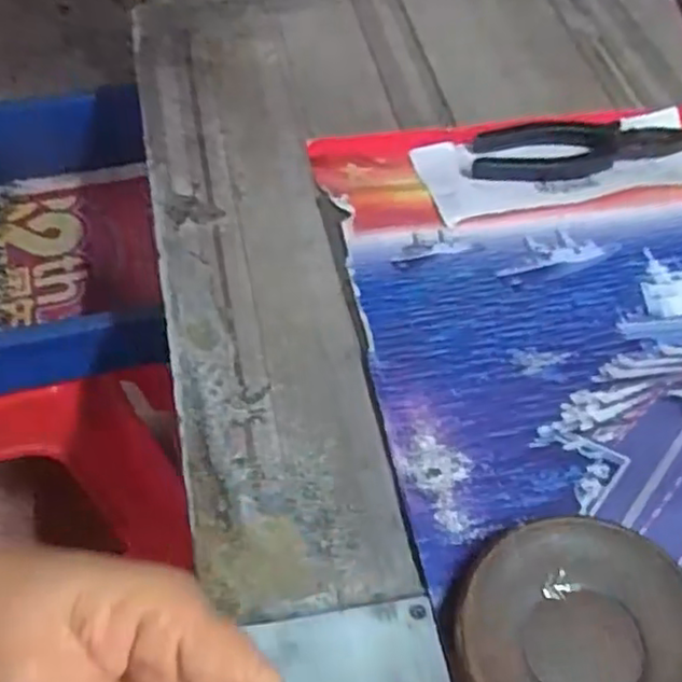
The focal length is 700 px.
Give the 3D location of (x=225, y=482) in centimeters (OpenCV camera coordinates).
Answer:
(-5.7, 7.1, 34.5)

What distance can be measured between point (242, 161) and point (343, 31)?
0.527ft

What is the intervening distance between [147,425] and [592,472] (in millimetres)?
406

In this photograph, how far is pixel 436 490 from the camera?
33.7cm

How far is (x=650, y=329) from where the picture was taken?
0.412m

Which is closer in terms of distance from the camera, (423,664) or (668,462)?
(423,664)

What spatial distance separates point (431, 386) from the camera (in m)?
0.383

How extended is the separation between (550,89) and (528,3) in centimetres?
10.9

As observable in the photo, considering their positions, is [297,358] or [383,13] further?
[383,13]

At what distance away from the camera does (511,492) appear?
33.7cm

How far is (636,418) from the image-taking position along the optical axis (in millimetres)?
369

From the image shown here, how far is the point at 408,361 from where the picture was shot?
39.4 centimetres

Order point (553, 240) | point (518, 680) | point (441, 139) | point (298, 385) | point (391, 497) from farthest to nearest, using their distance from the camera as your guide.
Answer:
point (441, 139) → point (553, 240) → point (298, 385) → point (391, 497) → point (518, 680)

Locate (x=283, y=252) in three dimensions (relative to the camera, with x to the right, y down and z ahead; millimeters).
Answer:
(-34, -51, 457)

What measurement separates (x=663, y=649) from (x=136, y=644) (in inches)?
8.67

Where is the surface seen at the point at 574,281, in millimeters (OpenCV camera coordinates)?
(146, -35, 438)

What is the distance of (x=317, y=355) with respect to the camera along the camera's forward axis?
0.398 m

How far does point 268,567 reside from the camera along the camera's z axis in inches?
12.38

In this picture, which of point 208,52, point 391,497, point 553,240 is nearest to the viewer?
point 391,497

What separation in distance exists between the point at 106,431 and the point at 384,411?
336 millimetres

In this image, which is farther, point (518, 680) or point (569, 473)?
point (569, 473)

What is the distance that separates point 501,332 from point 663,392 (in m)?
0.097

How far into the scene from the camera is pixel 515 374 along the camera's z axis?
389 millimetres
